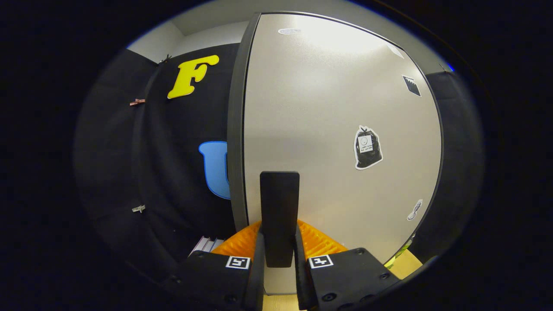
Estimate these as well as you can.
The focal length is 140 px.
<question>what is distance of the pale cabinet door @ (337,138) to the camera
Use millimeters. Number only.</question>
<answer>133</answer>
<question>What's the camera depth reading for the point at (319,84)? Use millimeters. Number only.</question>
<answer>125</answer>
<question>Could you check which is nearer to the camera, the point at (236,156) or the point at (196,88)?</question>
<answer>point at (236,156)</answer>
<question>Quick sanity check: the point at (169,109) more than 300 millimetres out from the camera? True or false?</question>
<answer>true</answer>
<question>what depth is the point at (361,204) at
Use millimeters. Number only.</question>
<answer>145</answer>
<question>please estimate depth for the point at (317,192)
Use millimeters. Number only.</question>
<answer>140</answer>
